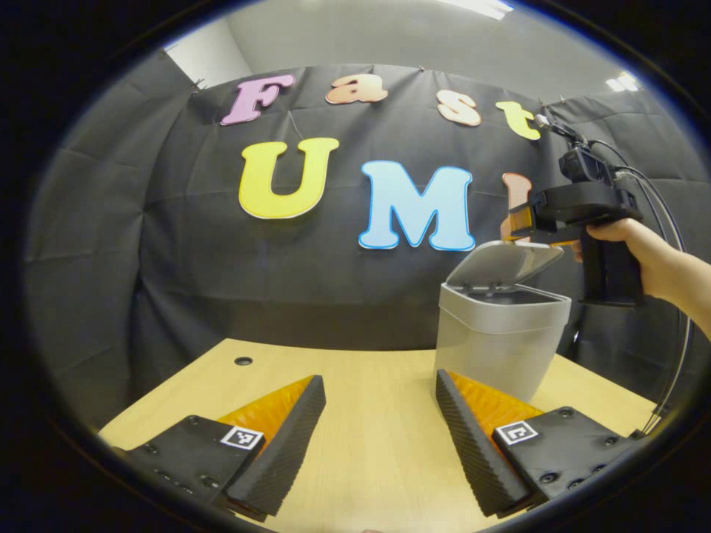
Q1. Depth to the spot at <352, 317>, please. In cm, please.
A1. That's 75.6 cm.

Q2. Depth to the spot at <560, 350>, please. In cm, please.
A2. That's 72.3 cm.

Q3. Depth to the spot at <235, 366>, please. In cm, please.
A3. That's 58.5 cm.

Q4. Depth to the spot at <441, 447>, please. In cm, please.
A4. That's 29.1 cm.

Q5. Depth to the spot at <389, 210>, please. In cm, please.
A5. That's 72.3 cm.

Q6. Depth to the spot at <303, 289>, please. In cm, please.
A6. That's 74.2 cm.

